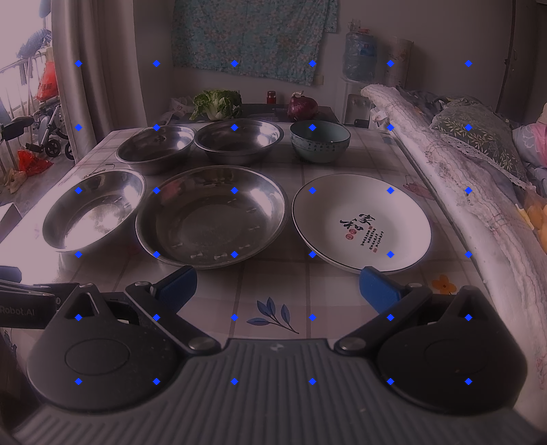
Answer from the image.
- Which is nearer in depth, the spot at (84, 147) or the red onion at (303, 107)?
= red onion at (303, 107)
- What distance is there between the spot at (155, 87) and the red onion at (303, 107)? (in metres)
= 1.54
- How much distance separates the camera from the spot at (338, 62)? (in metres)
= 1.86
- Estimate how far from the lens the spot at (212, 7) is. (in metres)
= 1.56
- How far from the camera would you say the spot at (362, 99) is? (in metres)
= 1.82
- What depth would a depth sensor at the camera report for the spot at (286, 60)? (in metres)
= 1.87
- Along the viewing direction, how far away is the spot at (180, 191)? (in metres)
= 0.36
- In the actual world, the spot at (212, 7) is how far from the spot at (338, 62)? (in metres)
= 1.15
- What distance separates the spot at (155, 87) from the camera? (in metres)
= 1.67
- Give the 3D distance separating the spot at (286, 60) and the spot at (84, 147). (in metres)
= 1.69
